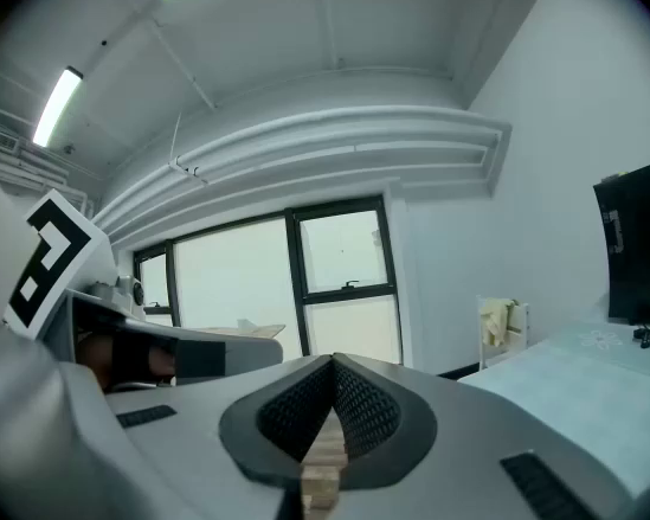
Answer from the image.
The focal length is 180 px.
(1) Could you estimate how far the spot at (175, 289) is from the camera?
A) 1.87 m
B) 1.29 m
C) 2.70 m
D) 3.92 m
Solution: A) 1.87 m
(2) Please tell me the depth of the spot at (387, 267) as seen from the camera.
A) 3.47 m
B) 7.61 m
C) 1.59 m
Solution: C) 1.59 m
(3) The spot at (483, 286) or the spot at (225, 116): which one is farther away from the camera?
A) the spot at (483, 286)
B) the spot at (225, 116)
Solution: A) the spot at (483, 286)
